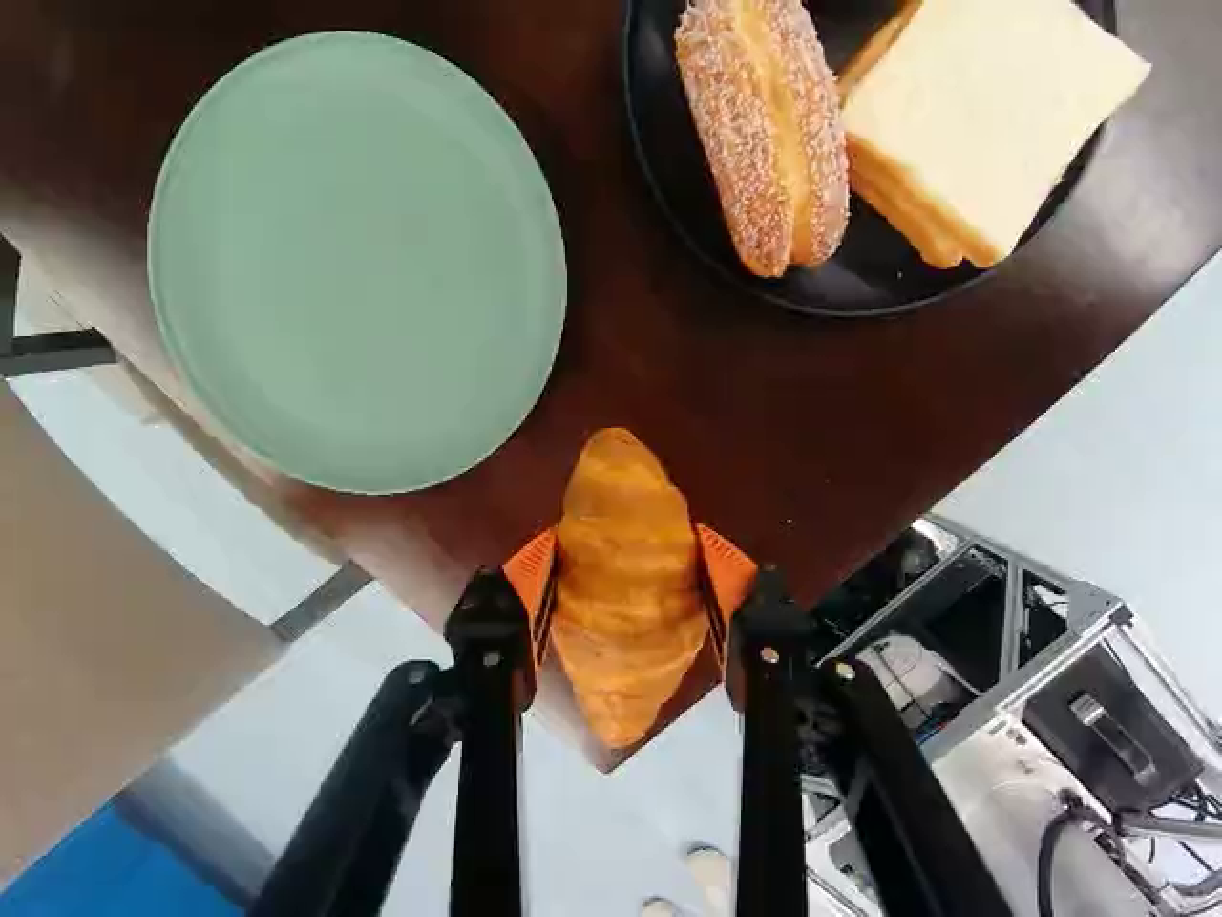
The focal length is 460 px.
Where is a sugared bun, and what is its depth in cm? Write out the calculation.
Position in the image: (745, 144)
Edge pixels: (703, 148), (839, 105)
Size in the image = √((839 − 703)² + (148 − 105)²) = 143 px
Actual size ≈ 6.2 cm
Distance = focal length × actual size / size in the image = 460 × 6.2 / 143 = 19.9 cm
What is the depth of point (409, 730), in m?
0.109
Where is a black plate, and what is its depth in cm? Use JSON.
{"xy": [850, 295], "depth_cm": 26.5}
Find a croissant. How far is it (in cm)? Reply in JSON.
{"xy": [621, 595], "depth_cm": 16.6}
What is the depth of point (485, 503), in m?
0.310
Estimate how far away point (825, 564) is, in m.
0.308
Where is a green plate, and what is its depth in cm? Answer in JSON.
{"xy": [358, 260], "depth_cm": 27.3}
